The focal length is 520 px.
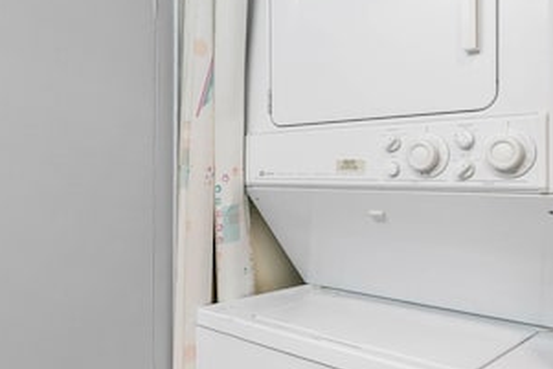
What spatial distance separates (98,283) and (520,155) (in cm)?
107

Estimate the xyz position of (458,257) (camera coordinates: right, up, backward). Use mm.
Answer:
(441, -184, -1351)

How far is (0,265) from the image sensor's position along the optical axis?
119cm

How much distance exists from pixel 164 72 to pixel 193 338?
2.65 feet

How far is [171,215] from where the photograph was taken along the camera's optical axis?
1.58 m

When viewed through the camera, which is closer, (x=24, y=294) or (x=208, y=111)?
(x=24, y=294)

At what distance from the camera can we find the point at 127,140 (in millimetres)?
1460

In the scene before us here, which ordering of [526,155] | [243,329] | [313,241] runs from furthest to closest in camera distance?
1. [313,241]
2. [243,329]
3. [526,155]

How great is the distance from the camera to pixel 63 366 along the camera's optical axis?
132cm

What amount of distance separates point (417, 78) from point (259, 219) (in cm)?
73

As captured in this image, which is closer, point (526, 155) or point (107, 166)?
point (526, 155)

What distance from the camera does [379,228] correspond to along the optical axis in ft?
4.74

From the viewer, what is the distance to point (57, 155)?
1.30 m

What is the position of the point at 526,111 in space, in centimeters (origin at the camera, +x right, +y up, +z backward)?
(50, 15, -113)

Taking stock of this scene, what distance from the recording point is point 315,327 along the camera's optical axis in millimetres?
1295

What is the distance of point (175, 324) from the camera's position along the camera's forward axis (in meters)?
1.54

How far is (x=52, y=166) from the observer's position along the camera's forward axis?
1291 millimetres

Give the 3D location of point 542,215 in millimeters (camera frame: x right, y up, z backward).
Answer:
(542, -66, -1152)

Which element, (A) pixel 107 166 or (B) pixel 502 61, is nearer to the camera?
(B) pixel 502 61

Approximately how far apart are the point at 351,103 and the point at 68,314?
0.93 m

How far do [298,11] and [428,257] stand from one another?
30.3 inches

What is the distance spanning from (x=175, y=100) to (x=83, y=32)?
0.35 metres

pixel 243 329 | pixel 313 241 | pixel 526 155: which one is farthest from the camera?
pixel 313 241
